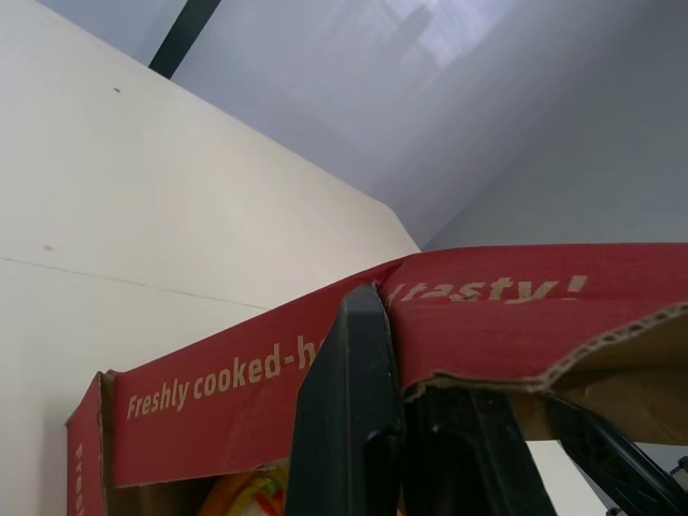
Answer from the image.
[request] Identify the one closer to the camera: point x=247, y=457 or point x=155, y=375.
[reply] point x=247, y=457
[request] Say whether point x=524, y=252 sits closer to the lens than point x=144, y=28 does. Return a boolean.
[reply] true
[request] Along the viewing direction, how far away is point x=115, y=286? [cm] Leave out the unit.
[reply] 26.7
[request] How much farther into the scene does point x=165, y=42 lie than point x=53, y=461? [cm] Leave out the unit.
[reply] 52.5
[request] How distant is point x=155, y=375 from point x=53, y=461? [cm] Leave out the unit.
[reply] 6.8
